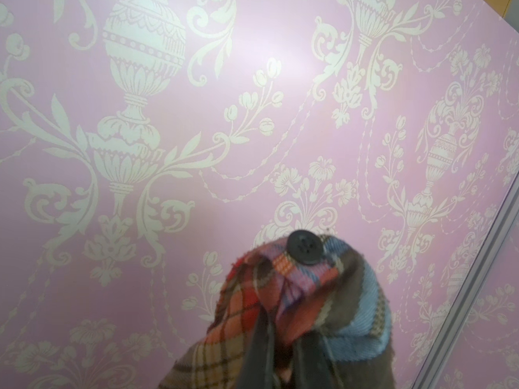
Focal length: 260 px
I'm curious how wide the black button is.
1.3 cm
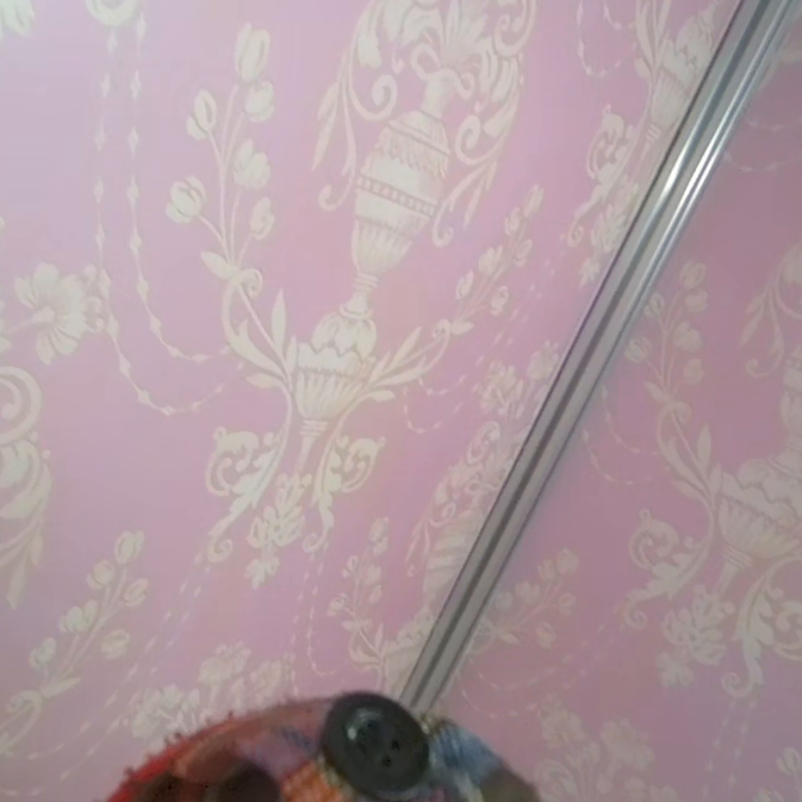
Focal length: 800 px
I'm curious how wide the button is.
A. 12.3 cm B. 2.7 cm C. 1.2 cm D. 5.7 cm
C
